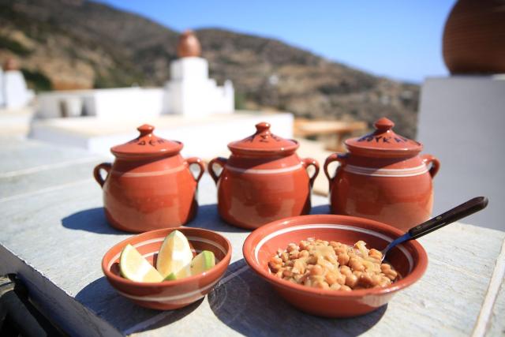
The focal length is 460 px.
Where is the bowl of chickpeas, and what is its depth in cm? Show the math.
Position in the image: (334, 262)
Edge pixels: (244, 254), (424, 271)
Apparent size = √((424 - 244)² + (271 - 254)²) = 181 px
Real size ≈ 19.2 cm
Depth = focal length × real size / apparent size = 460 × 19.2 / 181 = 48.8 cm
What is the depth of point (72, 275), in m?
0.565
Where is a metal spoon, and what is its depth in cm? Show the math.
Position in the image: (439, 222)
Edge pixels: (381, 252), (487, 198)
Apparent size = √((487 - 381)² + (252 - 198)²) = 119 px
Real size ≈ 12.8 cm
Depth = focal length × real size / apparent size = 460 × 12.8 / 119 = 49.5 cm
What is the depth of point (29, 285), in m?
0.600
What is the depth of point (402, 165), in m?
0.616
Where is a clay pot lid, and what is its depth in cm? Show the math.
Position in the image: (383, 141)
Edge pixels: (346, 140), (422, 145)
Apparent size = √((422 - 346)² + (145 - 140)²) = 76 px
Real size ≈ 10.5 cm
Depth = focal length × real size / apparent size = 460 × 10.5 / 76 = 63.6 cm
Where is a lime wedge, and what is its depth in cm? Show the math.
Position in the image: (174, 256)
Edge pixels: (176, 277), (177, 230)
Apparent size = √((177 - 176)² + (277 - 230)²) = 47 px
Real size ≈ 5.1 cm
Depth = focal length × real size / apparent size = 460 × 5.1 / 47 = 49.9 cm
